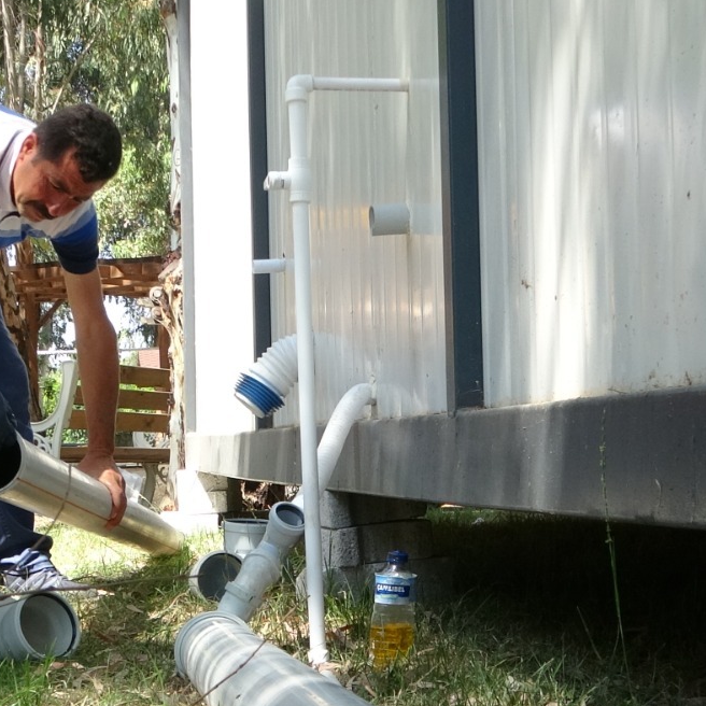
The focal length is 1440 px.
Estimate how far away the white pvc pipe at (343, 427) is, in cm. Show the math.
Endpoints: (375, 386), (319, 486)
Physical span ≈ 30.1 cm
Apparent span = √((375 - 319)² + (486 - 386)²) = 115 px
Depth = focal length · physical span / apparent span = 1440 · 30.1 / 115 = 376.9 cm
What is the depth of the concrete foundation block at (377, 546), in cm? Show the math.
Endpoints: (324, 548), (432, 536)
Physical span ≈ 33.3 cm
Apparent span = √((432 - 324)² + (548 - 536)²) = 109 px
Depth = focal length · physical span / apparent span = 1440 · 33.3 / 109 = 439.9 cm
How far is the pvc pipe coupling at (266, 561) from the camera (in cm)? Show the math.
Endpoints: (298, 504), (232, 615)
Physical span ≈ 31.5 cm
Apparent span = √((298 - 232)² + (615 - 504)²) = 129 px
Depth = focal length · physical span / apparent span = 1440 · 31.5 / 129 = 351.6 cm
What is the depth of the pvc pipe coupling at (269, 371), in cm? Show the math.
Endpoints: (235, 397), (296, 338)
Physical span ≈ 23.5 cm
Apparent span = √((296 - 235)² + (397 - 338)²) = 85 px
Depth = focal length · physical span / apparent span = 1440 · 23.5 / 85 = 398.1 cm
